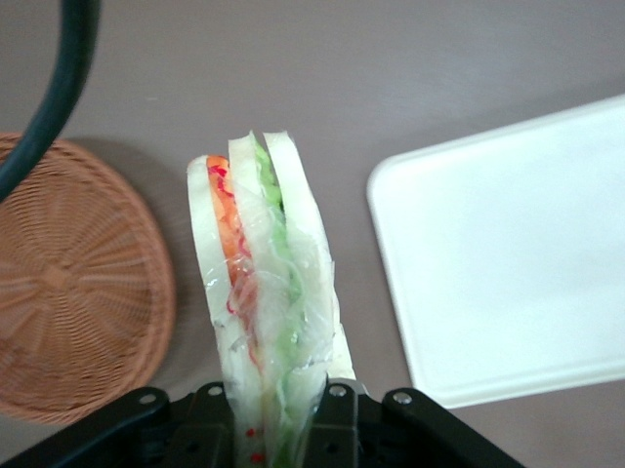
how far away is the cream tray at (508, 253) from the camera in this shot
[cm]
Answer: 36.9 centimetres
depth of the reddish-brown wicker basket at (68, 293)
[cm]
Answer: 40.5 centimetres
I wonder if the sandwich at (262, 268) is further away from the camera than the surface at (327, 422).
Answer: yep
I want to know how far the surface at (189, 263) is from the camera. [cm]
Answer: 39.9 centimetres
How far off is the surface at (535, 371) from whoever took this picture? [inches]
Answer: 15.1 inches
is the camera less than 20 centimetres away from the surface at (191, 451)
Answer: yep
